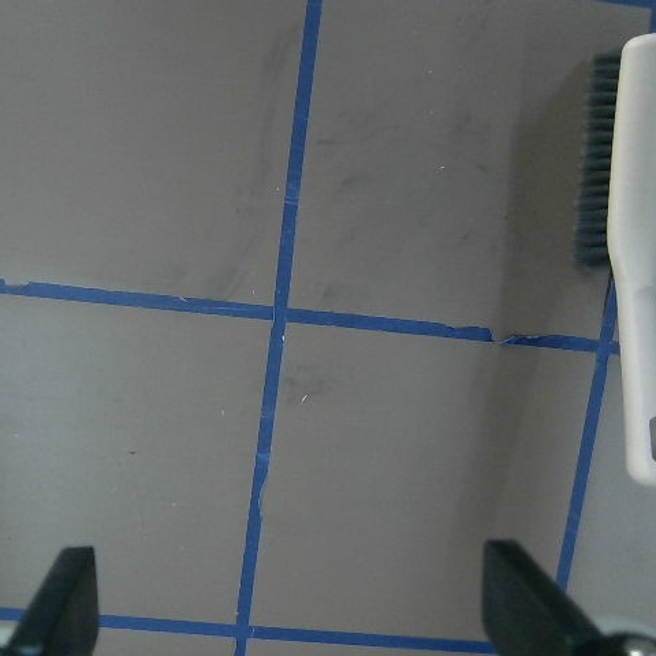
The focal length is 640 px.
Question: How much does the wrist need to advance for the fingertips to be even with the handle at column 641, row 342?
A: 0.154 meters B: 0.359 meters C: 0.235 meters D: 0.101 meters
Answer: C

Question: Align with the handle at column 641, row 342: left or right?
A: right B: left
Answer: A

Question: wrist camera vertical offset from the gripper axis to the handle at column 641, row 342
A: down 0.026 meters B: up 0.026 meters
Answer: B

